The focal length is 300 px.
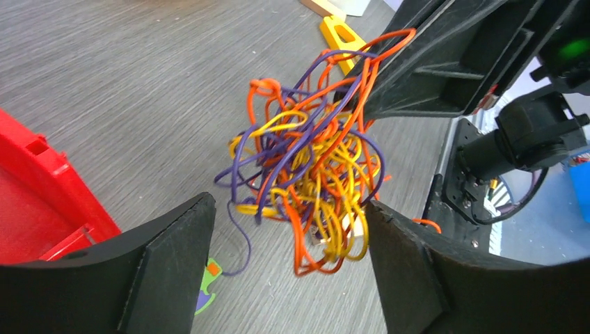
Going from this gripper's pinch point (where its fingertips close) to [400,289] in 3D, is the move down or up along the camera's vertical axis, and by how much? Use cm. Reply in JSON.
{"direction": "down", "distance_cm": 2.2}

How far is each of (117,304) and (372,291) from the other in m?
0.274

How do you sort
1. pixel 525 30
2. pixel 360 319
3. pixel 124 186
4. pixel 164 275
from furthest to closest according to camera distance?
1. pixel 360 319
2. pixel 124 186
3. pixel 525 30
4. pixel 164 275

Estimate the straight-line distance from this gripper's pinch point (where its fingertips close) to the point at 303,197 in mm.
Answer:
24

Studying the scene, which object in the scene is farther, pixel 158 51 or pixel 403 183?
pixel 403 183

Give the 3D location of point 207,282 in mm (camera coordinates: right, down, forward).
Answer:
(-63, 83, 215)

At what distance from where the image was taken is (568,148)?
347 mm

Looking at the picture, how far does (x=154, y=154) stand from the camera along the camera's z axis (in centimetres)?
25.6

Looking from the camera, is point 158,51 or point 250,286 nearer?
point 250,286

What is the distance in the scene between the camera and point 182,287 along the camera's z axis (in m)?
0.106

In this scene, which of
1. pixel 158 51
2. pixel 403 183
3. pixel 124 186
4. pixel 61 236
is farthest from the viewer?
pixel 403 183

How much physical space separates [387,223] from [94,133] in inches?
9.42

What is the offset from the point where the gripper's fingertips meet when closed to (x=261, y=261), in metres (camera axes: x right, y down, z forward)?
(-0.025, 0.062, 0.110)

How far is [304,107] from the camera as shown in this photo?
5.15 inches

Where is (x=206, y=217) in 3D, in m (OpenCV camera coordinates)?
(-0.040, 0.023, 0.136)

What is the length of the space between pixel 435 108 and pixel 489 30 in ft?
0.144

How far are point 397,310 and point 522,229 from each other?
1.616 feet

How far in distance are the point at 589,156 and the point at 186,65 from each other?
81.9cm

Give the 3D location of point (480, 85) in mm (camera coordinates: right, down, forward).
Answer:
(100, -44, 160)

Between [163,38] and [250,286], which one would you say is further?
[163,38]

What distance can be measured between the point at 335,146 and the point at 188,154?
187 mm

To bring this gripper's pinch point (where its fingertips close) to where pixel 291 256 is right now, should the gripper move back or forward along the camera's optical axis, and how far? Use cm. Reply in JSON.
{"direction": "forward", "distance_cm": 12.4}

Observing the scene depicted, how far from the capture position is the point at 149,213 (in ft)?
0.769

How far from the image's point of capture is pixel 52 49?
0.832ft

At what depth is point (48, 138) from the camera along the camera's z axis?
0.224 meters

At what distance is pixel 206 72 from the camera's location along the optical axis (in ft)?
1.046

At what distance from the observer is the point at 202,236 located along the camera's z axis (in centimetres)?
12.9
